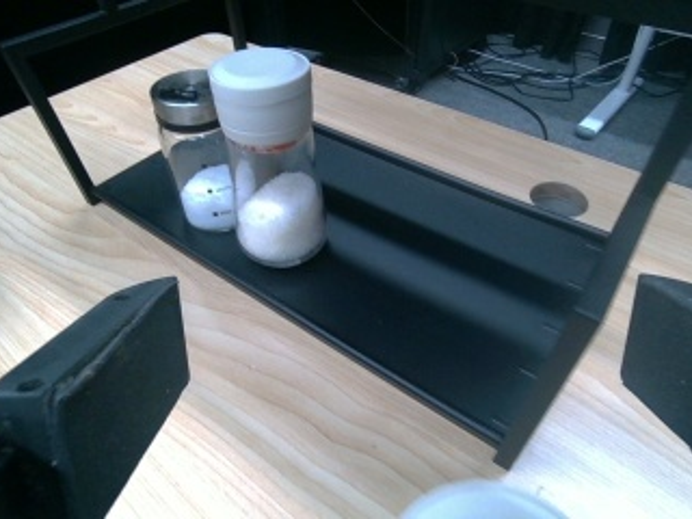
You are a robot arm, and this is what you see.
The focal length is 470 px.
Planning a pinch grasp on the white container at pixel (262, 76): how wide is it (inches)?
2.0 inches

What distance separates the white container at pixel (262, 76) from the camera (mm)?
252 millimetres

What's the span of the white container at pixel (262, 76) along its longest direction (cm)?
14.0 centimetres

